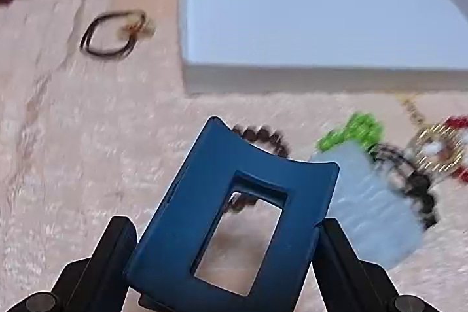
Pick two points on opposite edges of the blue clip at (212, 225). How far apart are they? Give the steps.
Real span ≈ 4.6 cm
Opposite edges: (159, 205), (309, 263)
Apparent span = √((309 - 159)² + (263 - 205)²) = 161 px
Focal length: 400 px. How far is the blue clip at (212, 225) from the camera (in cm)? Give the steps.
Depth = focal length × real span / apparent span = 400 × 4.6 / 161 = 11.4 cm
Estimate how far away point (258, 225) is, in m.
0.239
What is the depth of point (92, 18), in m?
0.355
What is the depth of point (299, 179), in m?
0.127
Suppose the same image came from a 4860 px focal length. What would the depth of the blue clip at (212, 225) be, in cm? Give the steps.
Depth = focal length × real span / apparent span = 4860 × 4.6 / 161 = 138.9 cm
